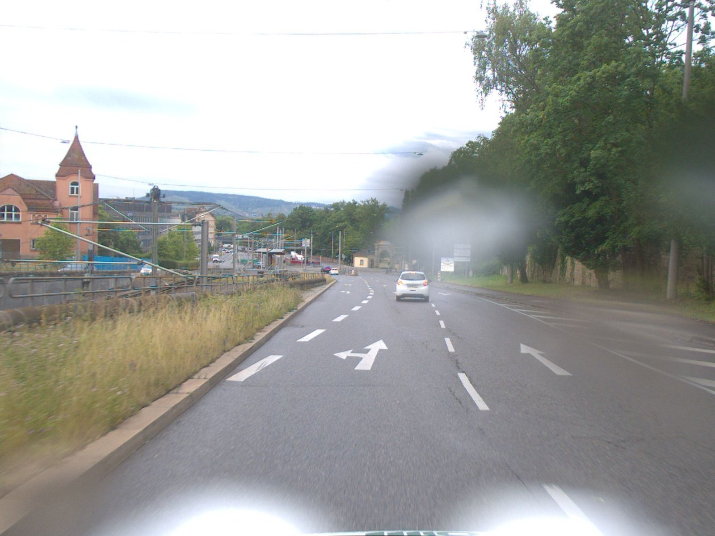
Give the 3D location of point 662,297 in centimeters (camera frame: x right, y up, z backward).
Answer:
(1308, -121, -3042)

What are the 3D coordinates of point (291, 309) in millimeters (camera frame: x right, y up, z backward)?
(-2193, -1302, -24023)

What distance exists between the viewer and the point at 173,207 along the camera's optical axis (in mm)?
45145

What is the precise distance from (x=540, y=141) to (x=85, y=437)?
33353mm

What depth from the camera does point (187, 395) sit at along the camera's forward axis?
27.1 ft

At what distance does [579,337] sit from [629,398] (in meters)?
9.06

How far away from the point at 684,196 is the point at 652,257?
15.6 metres

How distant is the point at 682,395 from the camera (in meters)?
9.26

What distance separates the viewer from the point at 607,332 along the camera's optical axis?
62.8 ft

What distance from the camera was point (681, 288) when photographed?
110 ft

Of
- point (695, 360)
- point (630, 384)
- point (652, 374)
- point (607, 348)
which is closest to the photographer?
point (630, 384)

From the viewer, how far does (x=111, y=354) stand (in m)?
7.73

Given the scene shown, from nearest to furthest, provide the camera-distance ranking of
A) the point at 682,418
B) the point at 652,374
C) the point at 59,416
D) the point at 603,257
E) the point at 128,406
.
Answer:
the point at 59,416 < the point at 128,406 < the point at 682,418 < the point at 652,374 < the point at 603,257

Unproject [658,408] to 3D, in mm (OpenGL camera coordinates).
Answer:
(3541, -1575, -8372)

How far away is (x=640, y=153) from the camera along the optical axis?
2908 cm

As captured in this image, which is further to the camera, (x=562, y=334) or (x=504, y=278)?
(x=504, y=278)

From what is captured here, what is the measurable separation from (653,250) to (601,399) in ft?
101

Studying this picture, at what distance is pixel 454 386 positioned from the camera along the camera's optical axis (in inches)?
390

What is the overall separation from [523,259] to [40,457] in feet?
179

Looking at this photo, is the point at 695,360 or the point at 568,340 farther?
the point at 568,340

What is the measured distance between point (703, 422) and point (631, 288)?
112 ft

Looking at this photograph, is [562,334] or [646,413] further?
[562,334]

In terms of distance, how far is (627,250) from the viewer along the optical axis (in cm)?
3665
